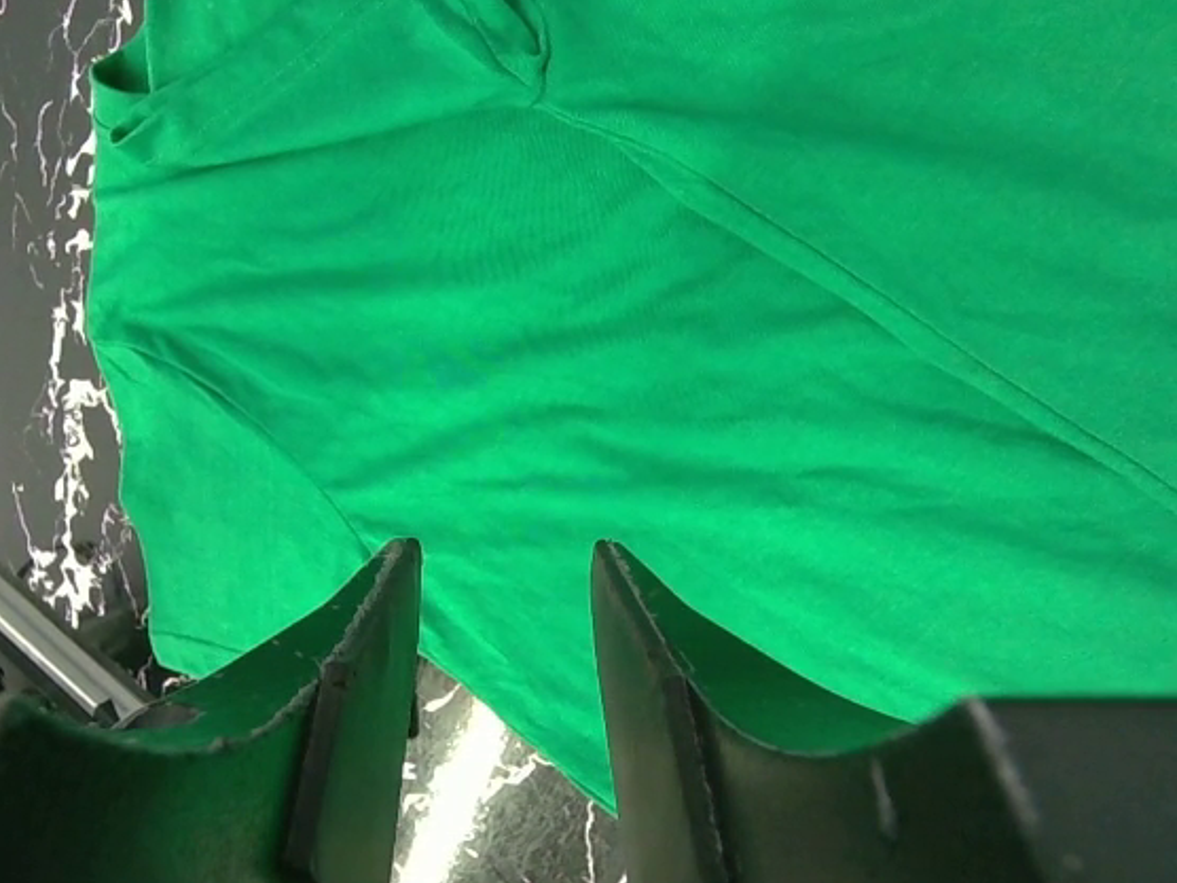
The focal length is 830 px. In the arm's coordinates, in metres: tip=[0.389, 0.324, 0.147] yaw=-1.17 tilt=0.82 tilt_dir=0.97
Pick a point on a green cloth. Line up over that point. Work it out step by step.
Green cloth: pixel (746, 255)
Going straight down, the gripper lands at: (717, 435)
Error right in the picture: about 0.008 m
Error up in the picture: about 0.054 m
Picture right, in the arm's axes = (cos(yaw), sin(yaw)) = (cos(-1.17), sin(-1.17)) = (0.390, -0.921)
Picture up, in the arm's axes = (-sin(yaw), cos(yaw)) = (0.921, 0.390)
Move = error right * picture right + error up * picture up = 0.008 * (0.390, -0.921) + 0.054 * (0.921, 0.390) = (0.053, 0.014) m
New position = tip + move = (0.389, 0.324) + (0.053, 0.014) = (0.442, 0.338) m
Distance to move = sqrt(0.053^2 + 0.014^2) = 0.055 m
Already lined up (within 0.02 m)? 0.055 >= 0.02, so no
